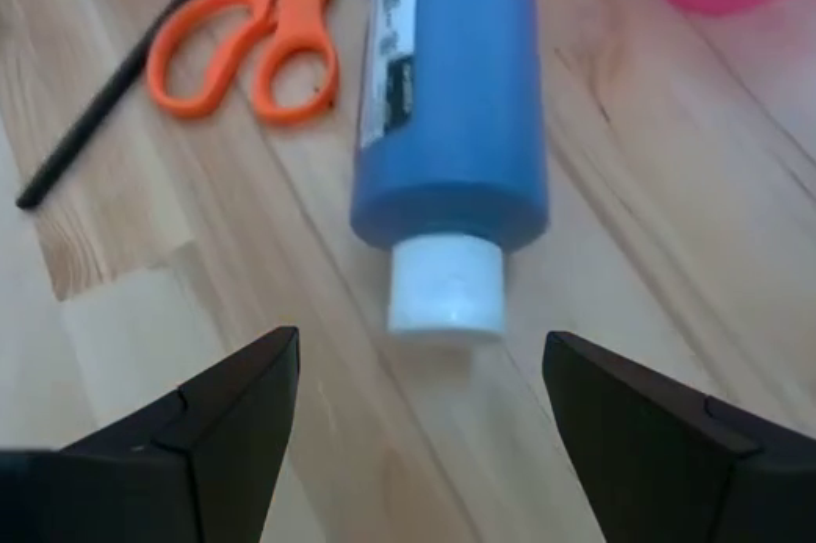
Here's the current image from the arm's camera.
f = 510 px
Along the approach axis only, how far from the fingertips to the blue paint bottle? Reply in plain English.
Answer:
In the pointing direction, the distance still to close between the jaws and the blue paint bottle is 1.5 centimetres.
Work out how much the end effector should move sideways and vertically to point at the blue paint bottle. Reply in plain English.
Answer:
In the plane perpendicular to the gripper's axis, the tool must move to align with the blue paint bottle by 0.5 centimetres right and 3.5 centimetres up.
